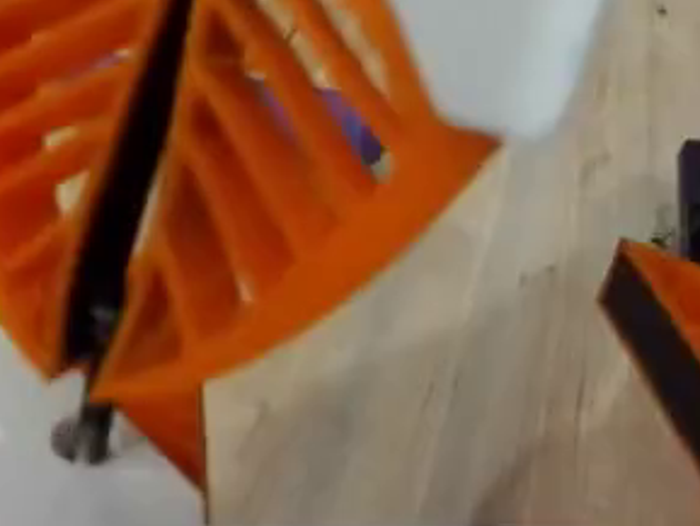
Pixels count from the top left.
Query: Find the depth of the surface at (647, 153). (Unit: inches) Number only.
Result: 23.6
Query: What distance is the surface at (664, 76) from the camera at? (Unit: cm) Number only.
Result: 69.7
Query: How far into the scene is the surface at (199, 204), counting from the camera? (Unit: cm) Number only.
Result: 12.8
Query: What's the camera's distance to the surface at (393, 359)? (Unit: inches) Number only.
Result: 16.4
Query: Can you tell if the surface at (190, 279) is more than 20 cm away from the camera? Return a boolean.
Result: False
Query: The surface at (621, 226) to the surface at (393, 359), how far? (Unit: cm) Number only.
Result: 18.5
